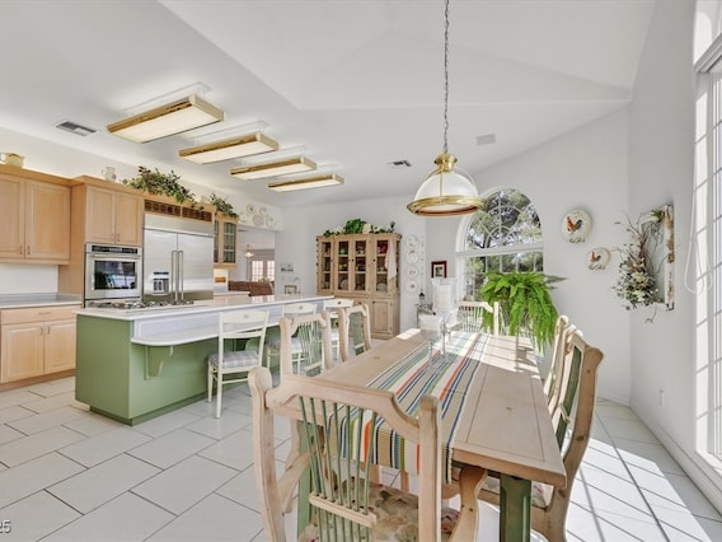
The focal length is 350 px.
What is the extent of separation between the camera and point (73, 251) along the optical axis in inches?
157

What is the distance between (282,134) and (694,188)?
134 inches

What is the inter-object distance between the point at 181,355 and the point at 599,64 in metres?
4.36

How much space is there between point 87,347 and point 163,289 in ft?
6.50

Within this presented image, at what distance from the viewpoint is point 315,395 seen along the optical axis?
2.73 feet

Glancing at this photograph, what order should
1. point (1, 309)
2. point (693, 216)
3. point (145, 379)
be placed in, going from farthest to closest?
point (1, 309)
point (145, 379)
point (693, 216)

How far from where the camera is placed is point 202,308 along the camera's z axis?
314 cm

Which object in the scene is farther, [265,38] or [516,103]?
[516,103]

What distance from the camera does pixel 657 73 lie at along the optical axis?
2.71 meters

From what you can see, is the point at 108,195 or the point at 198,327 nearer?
the point at 198,327

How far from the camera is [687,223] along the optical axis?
2.34 metres

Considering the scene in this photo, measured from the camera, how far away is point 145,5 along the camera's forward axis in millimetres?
1949

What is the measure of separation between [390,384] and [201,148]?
3.18 metres

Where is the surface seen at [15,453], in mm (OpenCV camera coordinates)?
(-2281, 1204, 2207)

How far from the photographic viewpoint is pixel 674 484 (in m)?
2.15

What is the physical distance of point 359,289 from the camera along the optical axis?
21.9 feet

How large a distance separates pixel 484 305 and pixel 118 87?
366 centimetres

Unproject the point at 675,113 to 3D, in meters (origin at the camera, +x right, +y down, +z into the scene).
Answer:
(2.14, -1.07, 2.49)

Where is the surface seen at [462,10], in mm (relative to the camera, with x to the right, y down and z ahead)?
(778, -2023, 2766)

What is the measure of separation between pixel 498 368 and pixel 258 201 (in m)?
6.10

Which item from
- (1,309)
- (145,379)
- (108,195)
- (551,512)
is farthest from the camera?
(108,195)

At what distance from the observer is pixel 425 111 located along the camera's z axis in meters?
3.30
